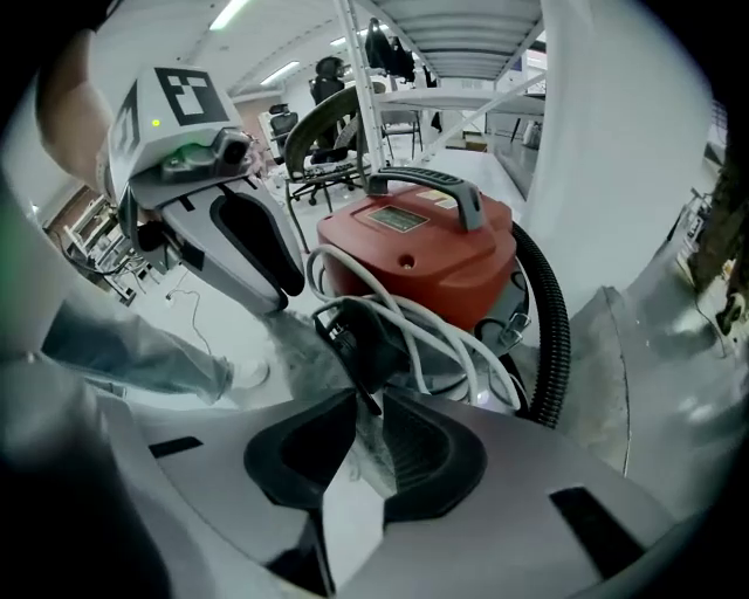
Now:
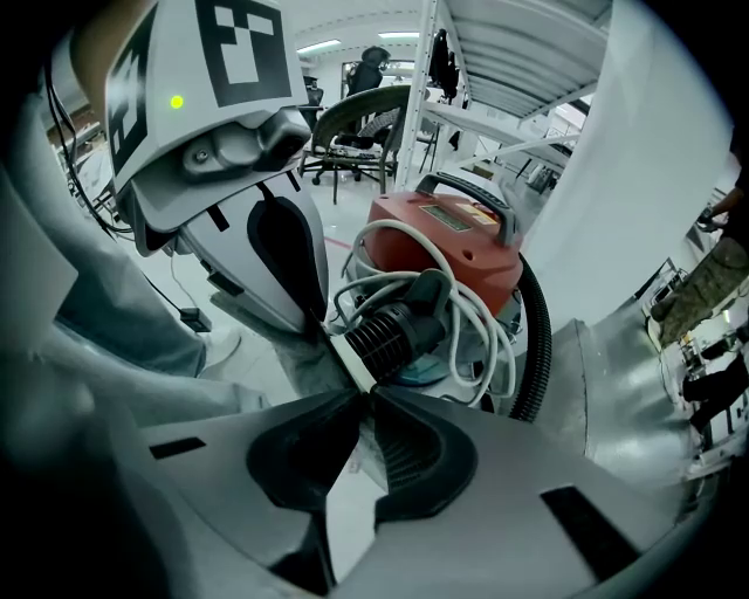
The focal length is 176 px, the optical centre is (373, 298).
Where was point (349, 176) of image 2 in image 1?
[343, 188]
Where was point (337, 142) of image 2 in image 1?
[313, 162]
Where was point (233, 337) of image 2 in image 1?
[261, 371]
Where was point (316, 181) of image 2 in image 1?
[312, 202]
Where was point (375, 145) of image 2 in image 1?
[350, 153]
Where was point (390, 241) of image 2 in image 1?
[332, 263]
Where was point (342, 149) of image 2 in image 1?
[317, 167]
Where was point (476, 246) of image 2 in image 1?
[426, 244]
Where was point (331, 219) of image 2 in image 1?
hidden
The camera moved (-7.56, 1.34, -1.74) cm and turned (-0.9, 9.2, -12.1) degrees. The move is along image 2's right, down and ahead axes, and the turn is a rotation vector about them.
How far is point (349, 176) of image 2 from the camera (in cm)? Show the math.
In image 1: (343, 188)
Lens distortion: too large to triangulate
Depth by eye ≈ 150.0 cm
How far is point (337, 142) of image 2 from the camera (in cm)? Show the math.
In image 1: (313, 162)
Lens distortion: too large to triangulate
Depth by eye ≈ 58.5 cm
